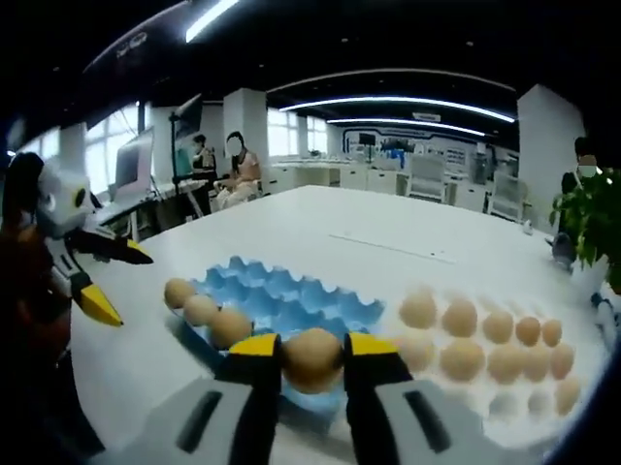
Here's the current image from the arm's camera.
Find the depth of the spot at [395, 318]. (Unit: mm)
184

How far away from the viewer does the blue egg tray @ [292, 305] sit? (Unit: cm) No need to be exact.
21

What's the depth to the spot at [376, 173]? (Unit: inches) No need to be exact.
94

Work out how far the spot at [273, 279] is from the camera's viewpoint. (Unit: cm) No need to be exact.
27

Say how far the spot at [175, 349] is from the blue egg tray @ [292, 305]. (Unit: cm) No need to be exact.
15

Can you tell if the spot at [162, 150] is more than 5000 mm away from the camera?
no

